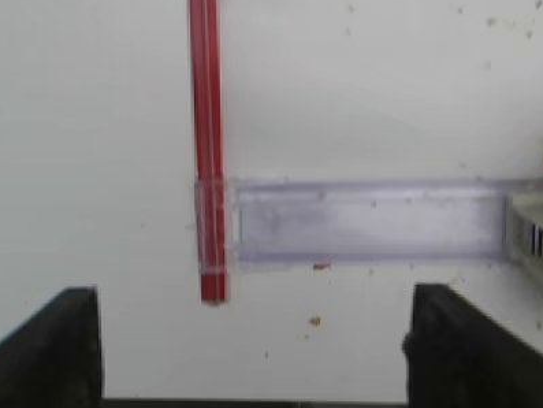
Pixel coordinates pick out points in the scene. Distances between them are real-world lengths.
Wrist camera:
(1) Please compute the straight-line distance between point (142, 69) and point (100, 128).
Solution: around 2.9 cm
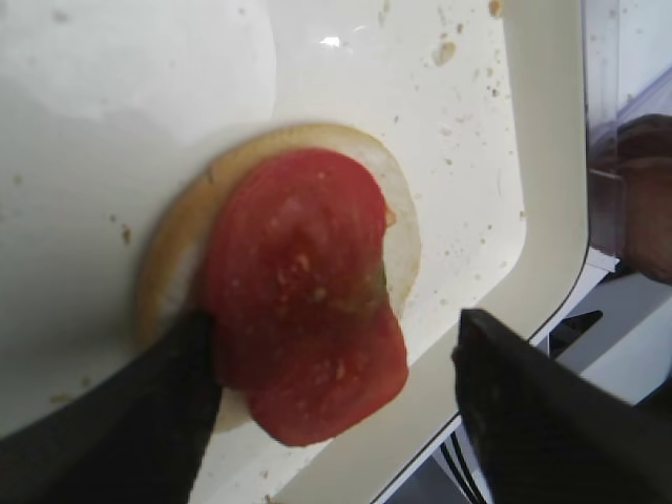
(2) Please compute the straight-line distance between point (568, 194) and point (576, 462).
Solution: around 16.0 cm
